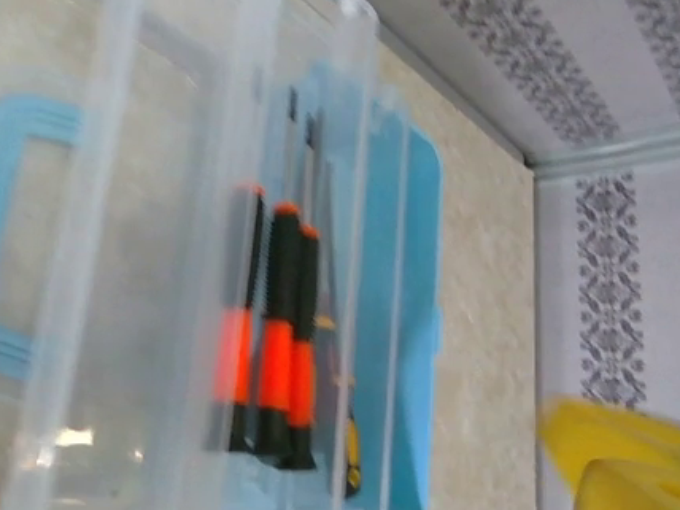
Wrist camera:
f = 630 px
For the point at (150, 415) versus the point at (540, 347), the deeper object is the point at (540, 347).
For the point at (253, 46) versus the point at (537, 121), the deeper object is the point at (537, 121).
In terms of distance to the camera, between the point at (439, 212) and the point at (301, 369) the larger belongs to the point at (439, 212).
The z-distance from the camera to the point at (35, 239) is 10.9 inches.
